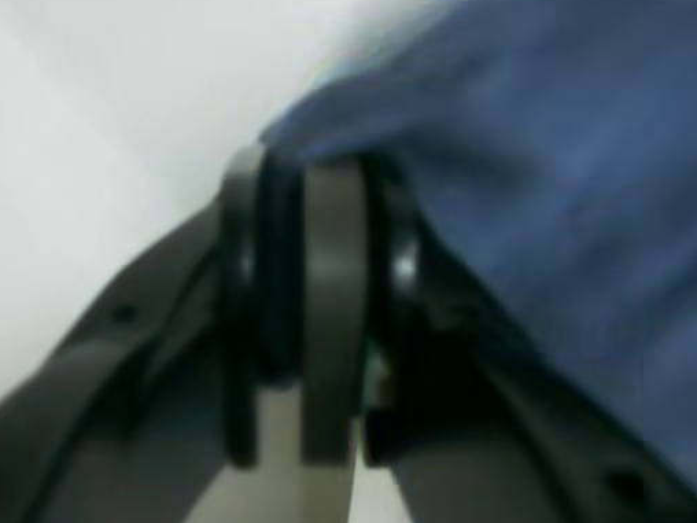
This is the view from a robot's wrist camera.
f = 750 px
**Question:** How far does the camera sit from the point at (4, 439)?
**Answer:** Approx. 6.4 centimetres

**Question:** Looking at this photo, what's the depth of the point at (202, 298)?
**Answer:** Approx. 8.7 centimetres

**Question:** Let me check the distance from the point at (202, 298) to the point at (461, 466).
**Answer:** Approx. 3.5 centimetres

